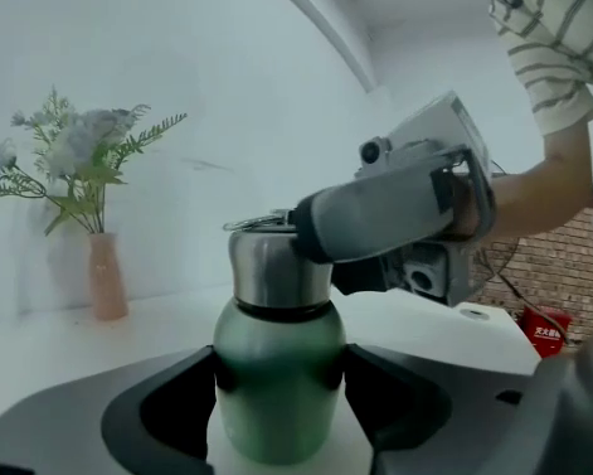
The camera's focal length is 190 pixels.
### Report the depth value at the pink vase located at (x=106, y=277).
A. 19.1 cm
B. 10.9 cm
A. 19.1 cm

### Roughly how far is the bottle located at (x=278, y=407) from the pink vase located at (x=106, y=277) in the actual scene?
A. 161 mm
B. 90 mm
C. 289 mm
C. 289 mm

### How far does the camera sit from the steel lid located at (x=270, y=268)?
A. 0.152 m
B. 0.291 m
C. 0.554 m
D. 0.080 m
D. 0.080 m

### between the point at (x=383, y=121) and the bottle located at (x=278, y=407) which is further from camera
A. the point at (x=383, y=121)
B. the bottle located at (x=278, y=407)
A. the point at (x=383, y=121)

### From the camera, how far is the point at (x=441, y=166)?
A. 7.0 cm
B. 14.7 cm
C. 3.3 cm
A. 7.0 cm

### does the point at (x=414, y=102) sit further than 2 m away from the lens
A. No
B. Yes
A. No

